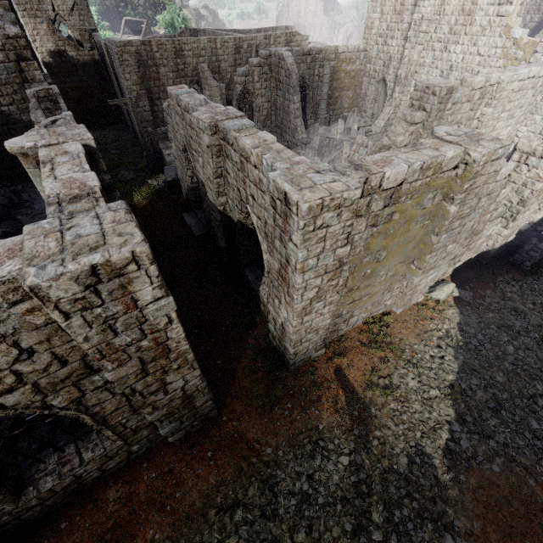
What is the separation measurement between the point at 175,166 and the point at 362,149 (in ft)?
39.0

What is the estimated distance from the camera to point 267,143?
6488mm

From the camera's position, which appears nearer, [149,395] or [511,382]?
[149,395]

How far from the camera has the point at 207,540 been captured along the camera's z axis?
235 inches

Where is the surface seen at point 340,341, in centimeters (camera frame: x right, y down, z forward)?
(240, 243, 944)

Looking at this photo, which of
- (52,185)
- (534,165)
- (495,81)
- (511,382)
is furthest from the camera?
(495,81)

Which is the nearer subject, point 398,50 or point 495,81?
point 495,81

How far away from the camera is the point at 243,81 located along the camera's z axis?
67.4 feet

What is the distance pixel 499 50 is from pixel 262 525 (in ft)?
86.5

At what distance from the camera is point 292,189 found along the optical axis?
15.7 ft

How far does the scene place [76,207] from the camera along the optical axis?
4043mm

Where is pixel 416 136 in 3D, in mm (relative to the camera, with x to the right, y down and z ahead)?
(6768, -6332, 12703)

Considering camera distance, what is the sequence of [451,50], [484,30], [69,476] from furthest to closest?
[451,50] > [484,30] > [69,476]

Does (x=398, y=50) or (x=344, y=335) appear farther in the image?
(x=398, y=50)

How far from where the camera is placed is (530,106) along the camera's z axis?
16078mm

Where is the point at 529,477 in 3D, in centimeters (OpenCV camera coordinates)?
(618, 493, 651)

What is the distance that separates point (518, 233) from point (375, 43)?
69.2ft

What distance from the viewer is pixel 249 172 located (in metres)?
6.93

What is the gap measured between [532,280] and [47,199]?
15.9m

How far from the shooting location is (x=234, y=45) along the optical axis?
2219 cm

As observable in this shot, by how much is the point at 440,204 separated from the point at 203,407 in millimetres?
8134

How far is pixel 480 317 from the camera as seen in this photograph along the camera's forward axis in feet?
32.6

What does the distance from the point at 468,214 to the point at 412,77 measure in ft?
67.2
